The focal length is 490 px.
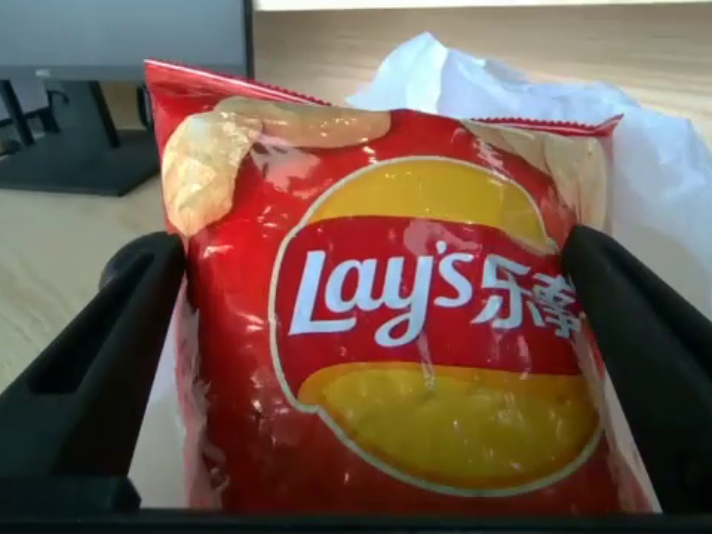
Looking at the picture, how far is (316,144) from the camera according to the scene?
11.4 cm

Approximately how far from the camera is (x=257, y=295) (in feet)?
0.310

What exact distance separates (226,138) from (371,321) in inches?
2.38

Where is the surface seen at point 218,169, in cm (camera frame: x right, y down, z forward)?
(-3.2, -2.3, 11.2)

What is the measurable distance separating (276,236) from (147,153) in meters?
0.513

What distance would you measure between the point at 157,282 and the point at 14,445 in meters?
0.040

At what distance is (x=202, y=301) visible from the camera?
0.101 meters

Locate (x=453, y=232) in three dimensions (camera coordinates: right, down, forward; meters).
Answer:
(0.020, -0.007, 0.100)

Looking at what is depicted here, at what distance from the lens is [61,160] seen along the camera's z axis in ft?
1.825

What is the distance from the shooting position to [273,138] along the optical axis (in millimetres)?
117

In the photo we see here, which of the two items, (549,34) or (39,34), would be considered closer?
(549,34)

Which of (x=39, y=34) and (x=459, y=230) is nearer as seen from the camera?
(x=459, y=230)

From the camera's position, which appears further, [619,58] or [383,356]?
[619,58]

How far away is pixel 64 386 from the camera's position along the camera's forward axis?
0.252 feet

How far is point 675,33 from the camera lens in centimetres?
34.2

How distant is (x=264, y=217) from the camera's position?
103 mm

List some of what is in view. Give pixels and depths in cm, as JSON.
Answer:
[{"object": "chips bag", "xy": [387, 310], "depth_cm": 9.0}]

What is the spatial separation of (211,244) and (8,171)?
23.30 inches
